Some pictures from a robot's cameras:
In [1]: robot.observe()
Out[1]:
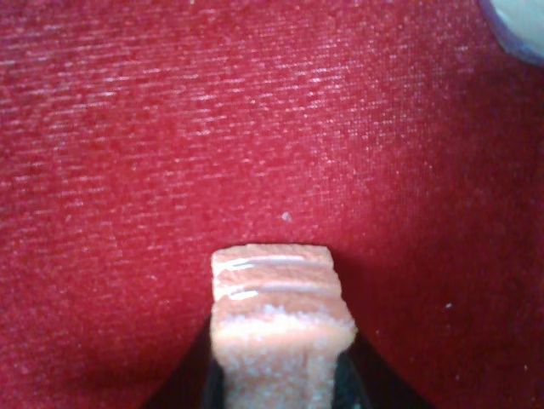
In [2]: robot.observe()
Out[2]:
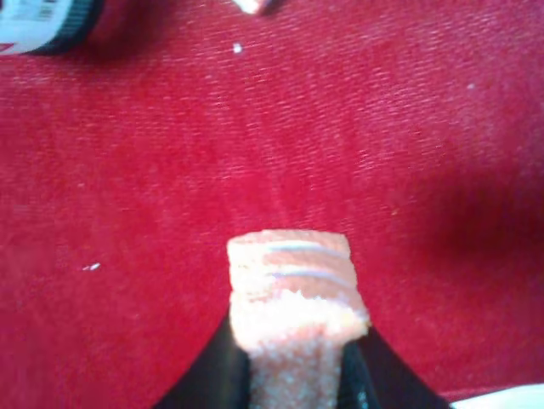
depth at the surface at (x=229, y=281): 306 millimetres
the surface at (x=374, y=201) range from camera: 282 millimetres
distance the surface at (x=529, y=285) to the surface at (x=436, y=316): 53 millimetres
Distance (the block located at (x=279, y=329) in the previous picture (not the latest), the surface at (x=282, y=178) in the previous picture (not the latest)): 40 millimetres
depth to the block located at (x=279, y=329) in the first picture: 87 millimetres
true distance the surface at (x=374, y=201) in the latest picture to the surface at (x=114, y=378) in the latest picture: 202 millimetres
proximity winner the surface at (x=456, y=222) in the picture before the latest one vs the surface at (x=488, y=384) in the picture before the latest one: the surface at (x=456, y=222) in the picture before the latest one
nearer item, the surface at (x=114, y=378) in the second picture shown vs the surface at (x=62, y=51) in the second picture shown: the surface at (x=62, y=51) in the second picture shown
